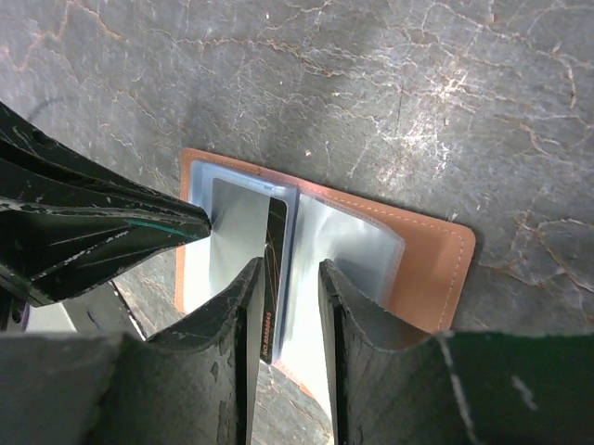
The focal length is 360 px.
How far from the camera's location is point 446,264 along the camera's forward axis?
0.126 m

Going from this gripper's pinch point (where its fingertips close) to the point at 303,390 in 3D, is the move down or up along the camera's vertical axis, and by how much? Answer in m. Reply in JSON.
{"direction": "down", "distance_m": 0.070}

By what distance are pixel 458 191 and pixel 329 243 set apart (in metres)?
0.055

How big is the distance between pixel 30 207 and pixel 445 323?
0.507 feet

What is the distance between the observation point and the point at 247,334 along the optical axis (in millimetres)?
92

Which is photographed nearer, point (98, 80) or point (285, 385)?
point (285, 385)

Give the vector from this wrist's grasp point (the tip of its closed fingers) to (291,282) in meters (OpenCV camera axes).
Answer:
(0.000, 0.010, 0.022)

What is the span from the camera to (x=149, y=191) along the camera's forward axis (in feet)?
0.570

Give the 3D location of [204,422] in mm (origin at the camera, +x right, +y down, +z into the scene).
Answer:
(-15, 33, 60)

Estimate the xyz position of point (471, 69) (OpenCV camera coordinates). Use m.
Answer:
(0.056, -0.049, 0.114)

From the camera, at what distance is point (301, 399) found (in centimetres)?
19.2

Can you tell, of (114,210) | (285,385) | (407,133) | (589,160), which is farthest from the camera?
(285,385)

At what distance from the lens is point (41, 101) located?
339 millimetres

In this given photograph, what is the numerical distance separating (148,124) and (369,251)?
170 mm

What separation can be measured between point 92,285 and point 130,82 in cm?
13.8

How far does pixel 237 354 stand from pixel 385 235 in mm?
80

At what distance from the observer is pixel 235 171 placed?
0.597 feet

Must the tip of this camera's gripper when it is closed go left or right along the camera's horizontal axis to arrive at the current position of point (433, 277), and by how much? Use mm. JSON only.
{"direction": "right", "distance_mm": 52}

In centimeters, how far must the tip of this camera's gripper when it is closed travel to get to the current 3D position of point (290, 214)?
2.4

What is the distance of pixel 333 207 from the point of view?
0.150 metres

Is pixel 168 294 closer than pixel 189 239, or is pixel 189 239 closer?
pixel 189 239

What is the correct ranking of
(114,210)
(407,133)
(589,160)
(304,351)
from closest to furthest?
(589,160)
(407,133)
(114,210)
(304,351)

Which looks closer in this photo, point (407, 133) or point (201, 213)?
point (407, 133)

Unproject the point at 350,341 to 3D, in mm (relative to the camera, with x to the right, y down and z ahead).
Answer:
(11, 24, 73)

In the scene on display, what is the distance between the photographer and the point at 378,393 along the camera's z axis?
5.4 centimetres

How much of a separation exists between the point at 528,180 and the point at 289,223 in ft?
0.299

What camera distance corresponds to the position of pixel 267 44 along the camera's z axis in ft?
0.530
